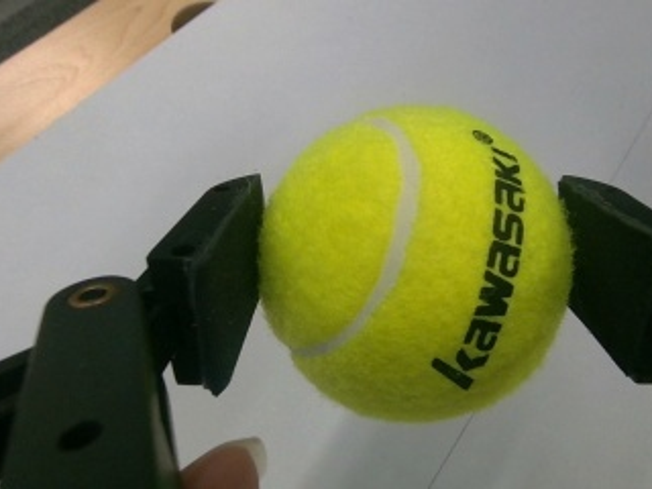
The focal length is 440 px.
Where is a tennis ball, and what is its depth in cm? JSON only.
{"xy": [418, 253], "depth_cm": 8.1}
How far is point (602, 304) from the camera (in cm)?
9.2
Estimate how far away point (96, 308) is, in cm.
7.0
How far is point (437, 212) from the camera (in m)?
0.082
